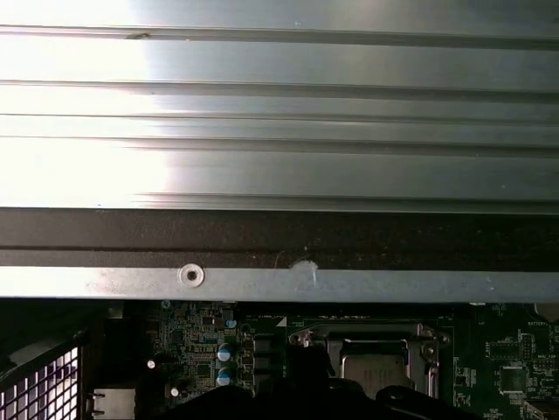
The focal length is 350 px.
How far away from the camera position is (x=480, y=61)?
0.246 meters

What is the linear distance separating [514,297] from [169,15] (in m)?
0.263

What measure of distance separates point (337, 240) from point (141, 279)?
0.041 metres

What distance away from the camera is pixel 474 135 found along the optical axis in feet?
0.814

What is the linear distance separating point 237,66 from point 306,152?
0.078 meters

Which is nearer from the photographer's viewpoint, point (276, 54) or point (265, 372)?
point (265, 372)

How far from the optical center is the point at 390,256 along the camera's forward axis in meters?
0.071

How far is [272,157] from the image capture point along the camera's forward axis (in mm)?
248

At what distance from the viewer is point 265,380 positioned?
209mm

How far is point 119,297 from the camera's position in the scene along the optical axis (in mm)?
71

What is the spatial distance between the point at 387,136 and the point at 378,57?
5.7 cm

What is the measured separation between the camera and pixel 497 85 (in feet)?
0.813

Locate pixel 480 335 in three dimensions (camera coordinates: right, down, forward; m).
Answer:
(0.130, 0.078, 0.220)

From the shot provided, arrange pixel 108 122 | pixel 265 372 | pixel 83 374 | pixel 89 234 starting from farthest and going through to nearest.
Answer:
1. pixel 108 122
2. pixel 265 372
3. pixel 83 374
4. pixel 89 234

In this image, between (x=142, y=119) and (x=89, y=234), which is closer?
(x=89, y=234)

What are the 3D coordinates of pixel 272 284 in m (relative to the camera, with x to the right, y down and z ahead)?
(-0.002, 0.014, 0.071)

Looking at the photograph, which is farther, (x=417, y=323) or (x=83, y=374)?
(x=417, y=323)

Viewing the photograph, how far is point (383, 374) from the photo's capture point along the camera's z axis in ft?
0.690

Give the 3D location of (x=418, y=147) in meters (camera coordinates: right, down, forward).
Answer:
(0.101, -0.049, 0.249)

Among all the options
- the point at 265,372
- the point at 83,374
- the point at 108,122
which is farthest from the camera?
the point at 108,122

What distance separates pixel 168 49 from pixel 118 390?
220 millimetres

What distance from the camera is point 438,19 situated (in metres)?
0.243

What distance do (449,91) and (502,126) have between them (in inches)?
1.82
